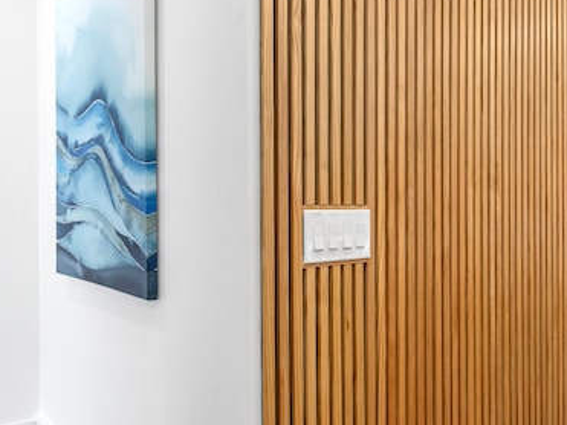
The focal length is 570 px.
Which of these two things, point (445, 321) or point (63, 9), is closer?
point (445, 321)

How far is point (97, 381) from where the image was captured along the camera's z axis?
215 centimetres

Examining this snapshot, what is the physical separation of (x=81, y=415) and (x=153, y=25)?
5.07 ft

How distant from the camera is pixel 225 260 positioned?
1.36 meters

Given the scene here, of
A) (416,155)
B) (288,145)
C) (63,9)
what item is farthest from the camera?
(63,9)

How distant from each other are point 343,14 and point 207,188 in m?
0.55

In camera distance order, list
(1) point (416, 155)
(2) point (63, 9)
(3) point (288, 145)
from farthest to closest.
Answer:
(2) point (63, 9) → (1) point (416, 155) → (3) point (288, 145)

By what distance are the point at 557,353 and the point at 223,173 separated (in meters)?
1.51

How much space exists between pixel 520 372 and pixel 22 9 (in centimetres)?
270

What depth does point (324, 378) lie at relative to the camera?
4.54 feet

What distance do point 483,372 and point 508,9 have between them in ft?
3.97

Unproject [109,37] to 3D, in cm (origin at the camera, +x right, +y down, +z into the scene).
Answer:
(-58, -58, 193)

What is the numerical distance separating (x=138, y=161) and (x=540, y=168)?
4.56ft

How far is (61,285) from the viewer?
8.27ft

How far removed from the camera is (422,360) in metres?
1.62

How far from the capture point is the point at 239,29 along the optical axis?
1.29 m

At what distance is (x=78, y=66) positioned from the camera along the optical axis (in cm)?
219

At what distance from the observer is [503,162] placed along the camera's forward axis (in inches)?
73.2

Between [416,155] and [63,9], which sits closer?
[416,155]

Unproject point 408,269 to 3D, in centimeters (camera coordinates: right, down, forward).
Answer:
(35, 16, 158)

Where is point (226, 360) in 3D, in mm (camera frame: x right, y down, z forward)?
(-132, 350, 1357)

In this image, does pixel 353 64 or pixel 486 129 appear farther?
pixel 486 129

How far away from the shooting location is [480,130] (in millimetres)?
1778
